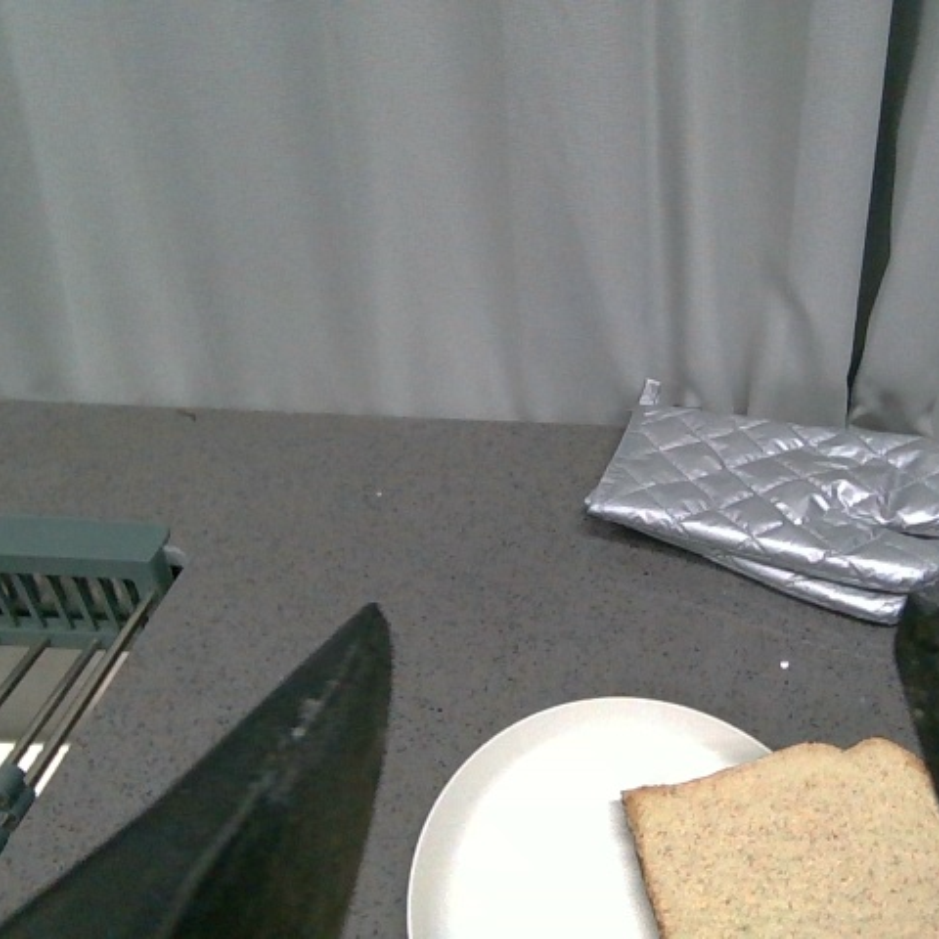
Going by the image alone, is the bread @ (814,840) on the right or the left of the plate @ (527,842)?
right
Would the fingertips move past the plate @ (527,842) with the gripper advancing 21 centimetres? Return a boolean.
True
